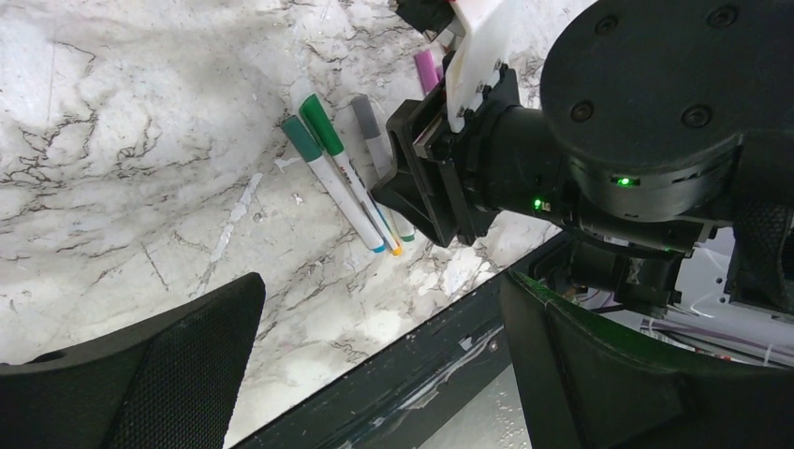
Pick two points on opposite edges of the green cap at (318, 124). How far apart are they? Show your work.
Real size ≈ 4.0 cm
Edges: (305, 100), (335, 154)
Apparent size = √((335 - 305)² + (154 - 100)²) = 62 px
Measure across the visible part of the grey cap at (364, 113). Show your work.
Real size ≈ 3.1 cm
Edges: (358, 97), (373, 137)
Apparent size = √((373 - 358)² + (137 - 97)²) = 43 px
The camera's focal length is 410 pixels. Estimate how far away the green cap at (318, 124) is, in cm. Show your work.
Depth = focal length × real size / apparent size = 410 × 4.0 / 62 = 26.5 cm
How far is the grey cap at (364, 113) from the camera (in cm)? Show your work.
Depth = focal length × real size / apparent size = 410 × 3.1 / 43 = 29.6 cm
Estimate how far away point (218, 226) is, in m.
0.247
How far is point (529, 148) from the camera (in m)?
0.193
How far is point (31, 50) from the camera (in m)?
0.182
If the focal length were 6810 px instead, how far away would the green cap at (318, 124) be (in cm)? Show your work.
Depth = focal length × real size / apparent size = 6810 × 4.0 / 62 = 439.4 cm
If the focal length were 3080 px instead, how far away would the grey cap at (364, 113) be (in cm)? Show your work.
Depth = focal length × real size / apparent size = 3080 × 3.1 / 43 = 222.0 cm
